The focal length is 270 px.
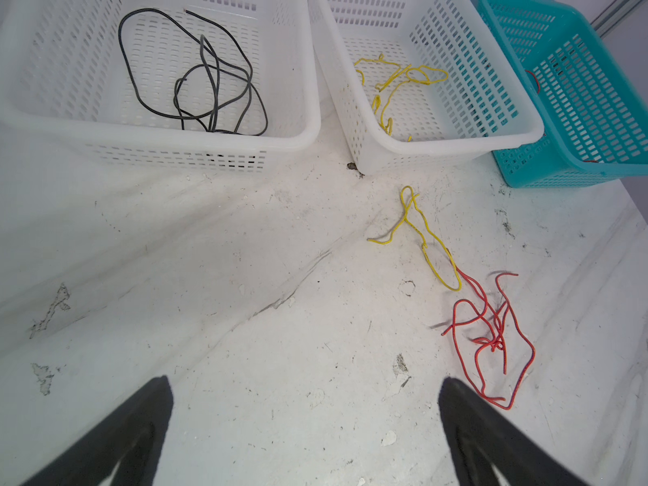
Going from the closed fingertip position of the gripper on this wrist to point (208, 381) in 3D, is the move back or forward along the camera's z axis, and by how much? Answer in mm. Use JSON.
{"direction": "forward", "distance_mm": 161}

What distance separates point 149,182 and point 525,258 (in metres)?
0.526

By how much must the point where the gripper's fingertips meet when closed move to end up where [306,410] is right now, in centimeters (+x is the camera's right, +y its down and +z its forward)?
(-1.2, 10.6, 17.8)

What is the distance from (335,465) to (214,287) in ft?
0.659

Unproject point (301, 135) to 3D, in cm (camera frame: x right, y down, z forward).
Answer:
(-2.2, -9.3, 25.2)

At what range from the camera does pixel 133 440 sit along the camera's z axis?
73 mm

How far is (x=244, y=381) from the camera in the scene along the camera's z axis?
0.870 ft

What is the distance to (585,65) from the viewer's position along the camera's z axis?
21.24 inches

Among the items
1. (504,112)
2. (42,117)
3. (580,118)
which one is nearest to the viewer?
(42,117)

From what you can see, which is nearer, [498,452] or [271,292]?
[498,452]

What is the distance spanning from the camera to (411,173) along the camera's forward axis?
0.425 metres

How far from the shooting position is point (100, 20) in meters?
0.309

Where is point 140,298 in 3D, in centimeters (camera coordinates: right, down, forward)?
(-18.3, 5.2, 26.2)

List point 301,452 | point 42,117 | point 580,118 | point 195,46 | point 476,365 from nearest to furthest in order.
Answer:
1. point 42,117
2. point 301,452
3. point 476,365
4. point 195,46
5. point 580,118

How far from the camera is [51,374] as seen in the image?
22.3 cm

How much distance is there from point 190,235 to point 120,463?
25.2cm

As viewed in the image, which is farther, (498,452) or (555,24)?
(555,24)

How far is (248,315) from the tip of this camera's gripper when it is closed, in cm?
20.7

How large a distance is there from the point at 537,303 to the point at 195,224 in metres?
0.470

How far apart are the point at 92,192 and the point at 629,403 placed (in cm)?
71.3

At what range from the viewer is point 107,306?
25.1 centimetres

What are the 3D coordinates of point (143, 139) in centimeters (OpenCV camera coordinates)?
(-14.5, -7.8, 21.0)

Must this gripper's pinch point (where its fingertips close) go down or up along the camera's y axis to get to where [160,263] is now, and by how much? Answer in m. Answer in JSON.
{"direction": "up", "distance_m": 0.030}

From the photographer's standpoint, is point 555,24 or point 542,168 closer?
point 542,168

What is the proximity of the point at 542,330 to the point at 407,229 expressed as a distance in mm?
223

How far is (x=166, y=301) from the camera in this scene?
26.8 centimetres

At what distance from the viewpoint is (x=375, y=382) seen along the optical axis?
0.991 ft
